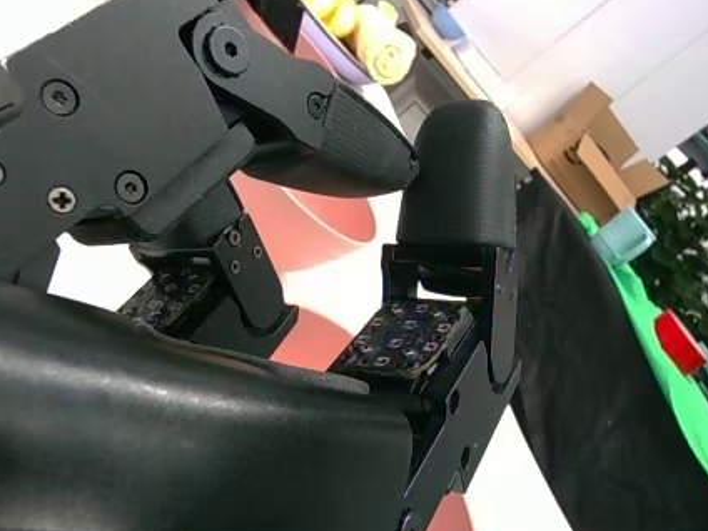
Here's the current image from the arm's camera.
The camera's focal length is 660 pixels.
[INFO] measured depth of pixel (523, 164): 1.85 m
[INFO] depth of pixel (563, 111): 2.22 m
[INFO] viewer distance to pixel (540, 448): 0.91 m
[INFO] more remote of pixel (650, 475) and pixel (670, 127): pixel (670, 127)
[INFO] larger camera distance pixel (207, 139) or pixel (647, 147): pixel (647, 147)
[INFO] Euclidean pixel (670, 127)–pixel (563, 111): 0.44 m
[INFO] pixel (650, 475) → pixel (540, 448) length: 0.16 m
